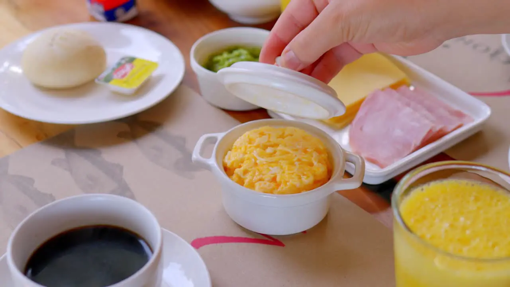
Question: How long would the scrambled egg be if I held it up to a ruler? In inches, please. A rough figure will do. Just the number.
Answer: 3

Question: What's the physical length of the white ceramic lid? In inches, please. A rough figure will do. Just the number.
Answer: 4

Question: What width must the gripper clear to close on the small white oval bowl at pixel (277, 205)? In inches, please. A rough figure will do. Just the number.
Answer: 3

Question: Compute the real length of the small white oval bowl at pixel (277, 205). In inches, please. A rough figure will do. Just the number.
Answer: 5

